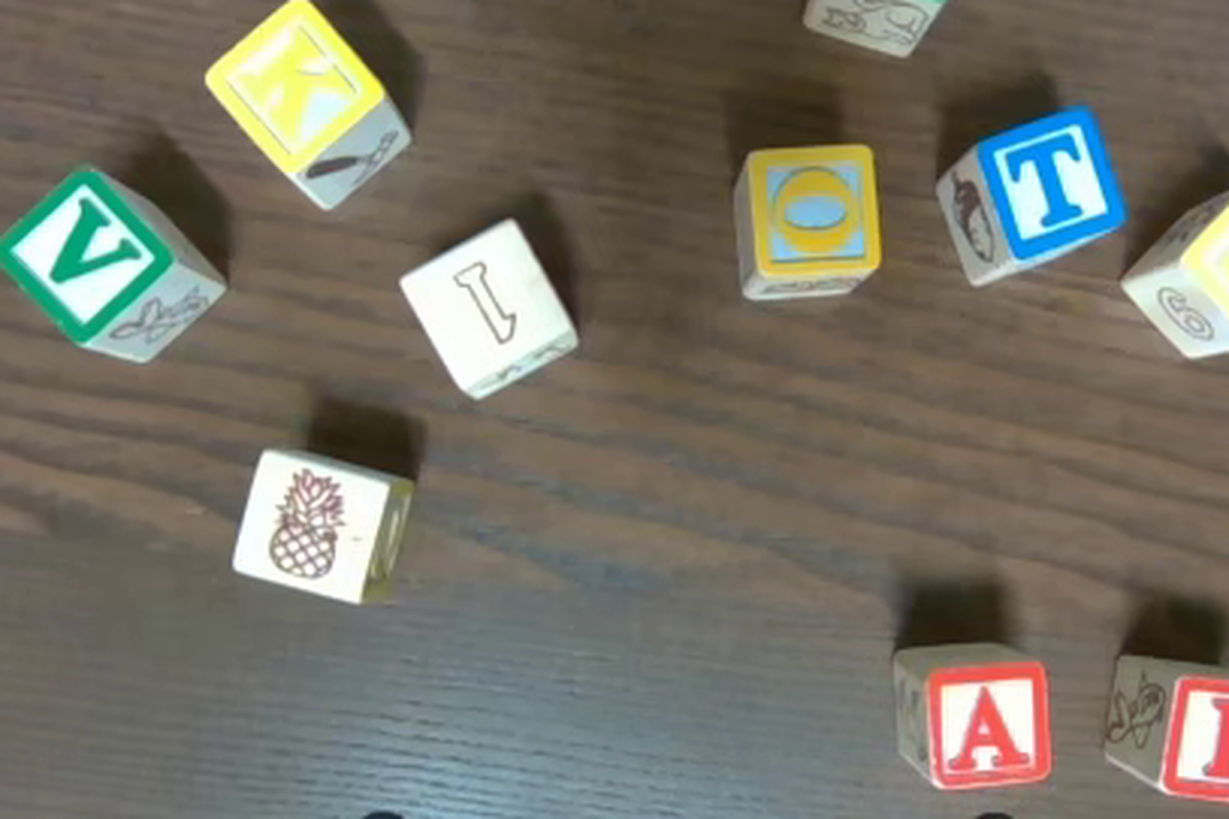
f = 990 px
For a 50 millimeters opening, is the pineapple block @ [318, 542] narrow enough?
yes
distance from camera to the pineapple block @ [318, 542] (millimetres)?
roughly 225 millimeters
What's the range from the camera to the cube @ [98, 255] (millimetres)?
roughly 219 millimeters
